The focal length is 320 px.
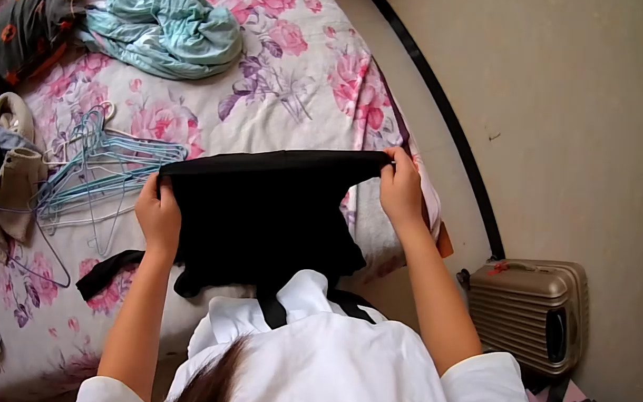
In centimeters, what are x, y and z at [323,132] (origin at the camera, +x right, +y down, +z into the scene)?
(0.7, -18.0, 83.9)

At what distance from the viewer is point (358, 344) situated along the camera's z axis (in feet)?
0.835

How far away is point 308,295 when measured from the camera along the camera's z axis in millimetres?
438

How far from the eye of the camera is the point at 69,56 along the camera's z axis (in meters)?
0.744

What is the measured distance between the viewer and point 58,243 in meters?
0.646

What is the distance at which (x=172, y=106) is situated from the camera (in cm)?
76.5

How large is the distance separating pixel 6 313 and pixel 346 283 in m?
1.101

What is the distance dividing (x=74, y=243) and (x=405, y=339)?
809mm

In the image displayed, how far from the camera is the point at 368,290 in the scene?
3.436 ft

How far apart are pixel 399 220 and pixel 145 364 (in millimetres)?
364

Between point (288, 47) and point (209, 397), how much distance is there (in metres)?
0.903

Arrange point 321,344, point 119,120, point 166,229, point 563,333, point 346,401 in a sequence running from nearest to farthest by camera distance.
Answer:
point 346,401
point 321,344
point 166,229
point 119,120
point 563,333

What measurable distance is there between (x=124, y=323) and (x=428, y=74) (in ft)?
6.016

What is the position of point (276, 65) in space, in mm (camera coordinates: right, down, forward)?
(-113, -384, 850)

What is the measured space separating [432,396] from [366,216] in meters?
0.632

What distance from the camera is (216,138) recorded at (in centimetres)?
78.6

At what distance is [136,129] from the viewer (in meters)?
0.741

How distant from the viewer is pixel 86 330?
639mm

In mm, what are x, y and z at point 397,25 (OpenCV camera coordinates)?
(489, -1068, 1710)

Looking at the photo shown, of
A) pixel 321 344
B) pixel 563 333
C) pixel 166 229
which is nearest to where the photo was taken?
pixel 321 344

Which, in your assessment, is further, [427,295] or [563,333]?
[563,333]

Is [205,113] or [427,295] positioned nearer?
[427,295]

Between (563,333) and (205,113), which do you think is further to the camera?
(563,333)
